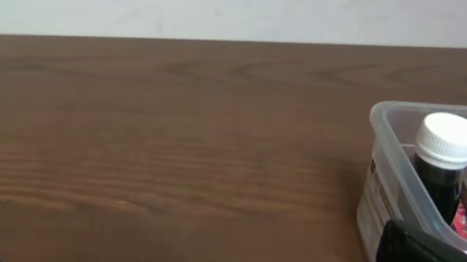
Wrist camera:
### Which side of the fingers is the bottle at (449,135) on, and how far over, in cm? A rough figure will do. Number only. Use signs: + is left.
-15

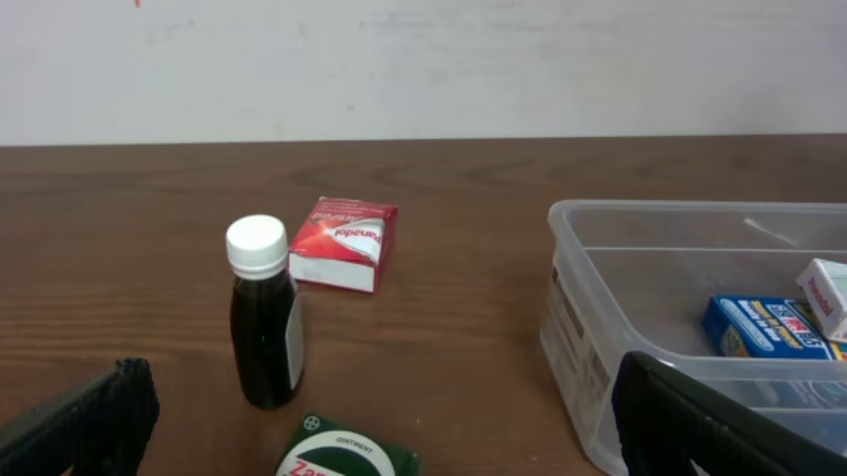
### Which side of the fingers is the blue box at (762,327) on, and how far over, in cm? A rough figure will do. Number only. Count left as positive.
-24

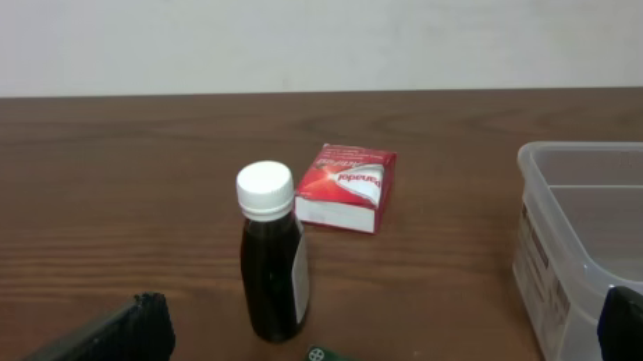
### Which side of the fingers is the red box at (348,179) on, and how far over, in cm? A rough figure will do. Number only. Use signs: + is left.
2

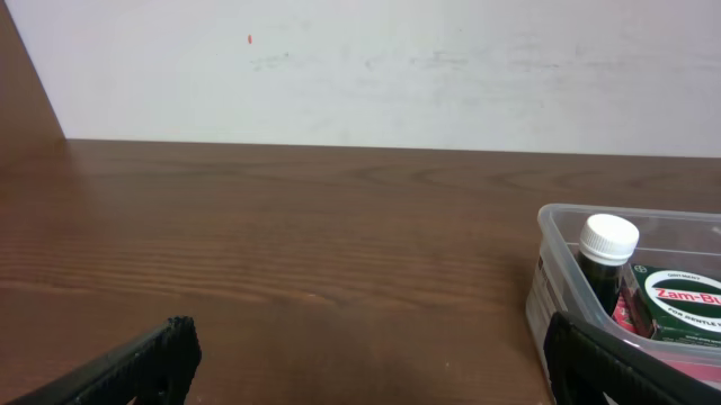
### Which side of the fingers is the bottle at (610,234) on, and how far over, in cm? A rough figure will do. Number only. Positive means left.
-15

